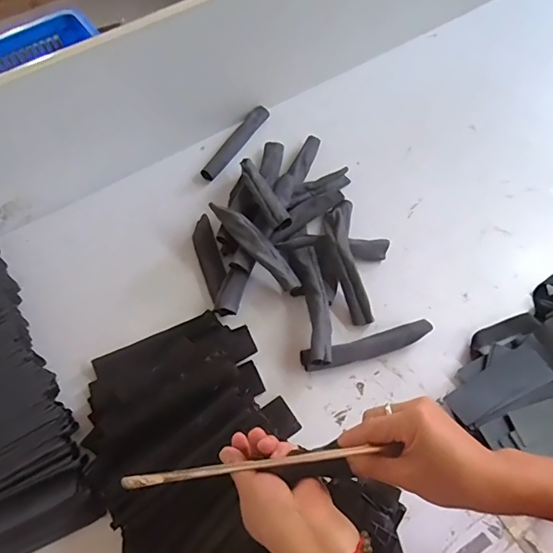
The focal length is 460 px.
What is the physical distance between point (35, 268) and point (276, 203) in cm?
41.7

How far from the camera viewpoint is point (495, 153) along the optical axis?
88.0cm

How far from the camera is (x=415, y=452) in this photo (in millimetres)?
364

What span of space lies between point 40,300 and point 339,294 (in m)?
0.478

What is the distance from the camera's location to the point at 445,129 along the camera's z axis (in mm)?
903

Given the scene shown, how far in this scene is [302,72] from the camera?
144.8 centimetres

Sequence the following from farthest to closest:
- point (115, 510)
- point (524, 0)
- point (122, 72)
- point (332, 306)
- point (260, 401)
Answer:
point (524, 0) → point (122, 72) → point (332, 306) → point (260, 401) → point (115, 510)

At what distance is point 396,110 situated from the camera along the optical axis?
952mm

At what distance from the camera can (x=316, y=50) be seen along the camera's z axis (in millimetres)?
1391

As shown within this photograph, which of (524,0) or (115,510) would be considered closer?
(115,510)

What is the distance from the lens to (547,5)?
3.444 ft

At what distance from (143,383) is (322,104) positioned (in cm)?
68.7

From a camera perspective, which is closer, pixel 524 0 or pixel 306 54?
pixel 524 0

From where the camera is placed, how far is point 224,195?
2.667 feet

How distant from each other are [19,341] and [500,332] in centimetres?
68.9

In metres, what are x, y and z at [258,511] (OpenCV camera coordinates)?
(-0.015, 0.199, 0.392)

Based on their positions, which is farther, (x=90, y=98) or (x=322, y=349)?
(x=90, y=98)

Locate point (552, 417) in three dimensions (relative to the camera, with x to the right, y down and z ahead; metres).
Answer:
(0.359, 0.184, 0.603)

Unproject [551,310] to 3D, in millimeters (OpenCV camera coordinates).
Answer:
(401, 50, 676)

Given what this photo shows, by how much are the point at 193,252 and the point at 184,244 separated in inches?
0.81

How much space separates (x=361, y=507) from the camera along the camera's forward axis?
525 mm

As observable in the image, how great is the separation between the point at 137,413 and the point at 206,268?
0.821 feet

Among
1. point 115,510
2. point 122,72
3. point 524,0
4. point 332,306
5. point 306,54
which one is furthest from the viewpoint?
point 306,54
